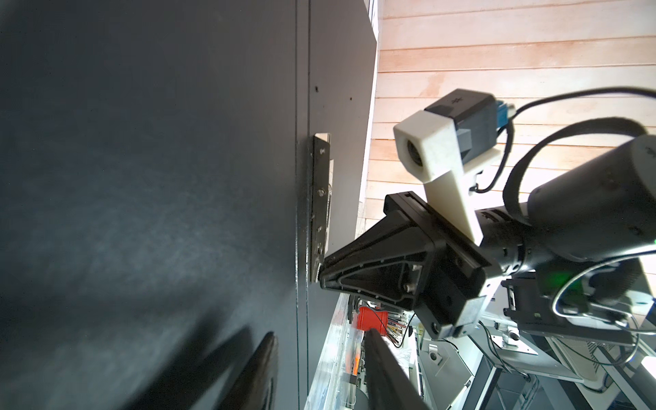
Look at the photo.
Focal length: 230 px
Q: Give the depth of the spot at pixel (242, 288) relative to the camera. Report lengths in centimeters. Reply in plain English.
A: The spot at pixel (242, 288) is at a depth of 8 cm.
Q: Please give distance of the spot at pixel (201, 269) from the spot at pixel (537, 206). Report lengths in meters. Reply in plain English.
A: The spot at pixel (201, 269) and the spot at pixel (537, 206) sit about 0.22 m from each other.
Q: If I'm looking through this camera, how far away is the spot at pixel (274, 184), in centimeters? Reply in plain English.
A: The camera is separated from the spot at pixel (274, 184) by 10 cm.
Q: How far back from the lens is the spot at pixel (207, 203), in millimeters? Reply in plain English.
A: Relative to the camera, the spot at pixel (207, 203) sits at a depth of 60 mm.
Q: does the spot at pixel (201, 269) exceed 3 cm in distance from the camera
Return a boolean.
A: True
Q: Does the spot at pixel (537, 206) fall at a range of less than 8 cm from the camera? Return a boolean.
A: False
